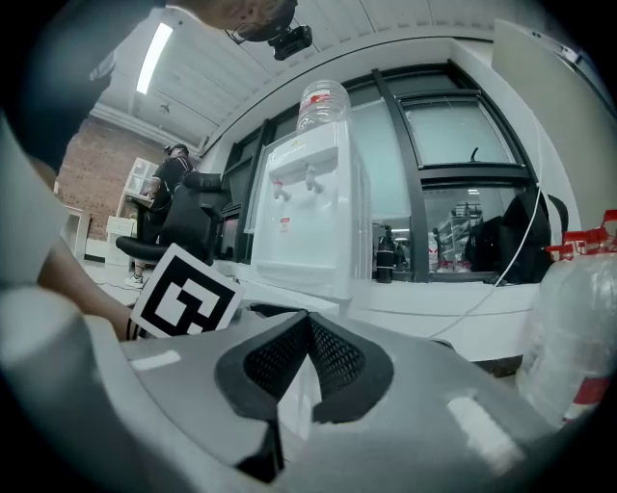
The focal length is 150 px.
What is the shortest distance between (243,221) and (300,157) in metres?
1.409

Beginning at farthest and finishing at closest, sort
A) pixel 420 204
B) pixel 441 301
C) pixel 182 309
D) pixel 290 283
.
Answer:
pixel 420 204, pixel 441 301, pixel 290 283, pixel 182 309

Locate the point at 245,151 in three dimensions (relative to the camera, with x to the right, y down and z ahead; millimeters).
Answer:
(-1124, -1564, 2177)

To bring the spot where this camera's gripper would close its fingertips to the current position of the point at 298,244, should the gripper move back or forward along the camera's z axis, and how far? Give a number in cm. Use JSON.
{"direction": "forward", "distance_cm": 24.7}

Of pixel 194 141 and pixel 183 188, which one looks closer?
pixel 183 188

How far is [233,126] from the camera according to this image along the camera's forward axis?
6.135 ft

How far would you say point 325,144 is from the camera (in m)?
0.320

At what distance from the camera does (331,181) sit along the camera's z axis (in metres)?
0.333

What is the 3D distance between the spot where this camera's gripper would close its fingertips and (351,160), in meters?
0.316

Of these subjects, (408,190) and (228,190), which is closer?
(408,190)

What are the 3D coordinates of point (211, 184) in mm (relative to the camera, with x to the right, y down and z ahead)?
(-832, -484, 1049)

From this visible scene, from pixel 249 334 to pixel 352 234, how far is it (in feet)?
0.781

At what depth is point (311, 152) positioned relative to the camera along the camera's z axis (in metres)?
0.338

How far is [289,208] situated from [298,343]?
351mm

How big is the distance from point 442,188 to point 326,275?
99.7 cm

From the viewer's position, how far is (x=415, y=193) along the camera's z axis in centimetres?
72.4

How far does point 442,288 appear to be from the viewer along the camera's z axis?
1.492 feet

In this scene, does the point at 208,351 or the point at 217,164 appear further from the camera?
the point at 217,164

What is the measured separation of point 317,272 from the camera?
0.268 m

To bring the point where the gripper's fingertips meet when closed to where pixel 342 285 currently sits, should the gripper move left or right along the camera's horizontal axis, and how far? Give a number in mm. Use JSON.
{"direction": "right", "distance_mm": 65}

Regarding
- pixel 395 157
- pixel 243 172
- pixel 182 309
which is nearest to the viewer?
pixel 182 309

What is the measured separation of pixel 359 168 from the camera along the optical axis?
353 mm

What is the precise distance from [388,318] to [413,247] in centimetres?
44.6

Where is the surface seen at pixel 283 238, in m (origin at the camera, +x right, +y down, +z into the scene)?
(-0.070, -0.009, 0.384)

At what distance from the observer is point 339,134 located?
0.308 metres

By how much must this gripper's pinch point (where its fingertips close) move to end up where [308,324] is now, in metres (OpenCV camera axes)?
(0.005, 0.007, -0.011)

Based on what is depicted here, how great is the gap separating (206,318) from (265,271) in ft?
0.873
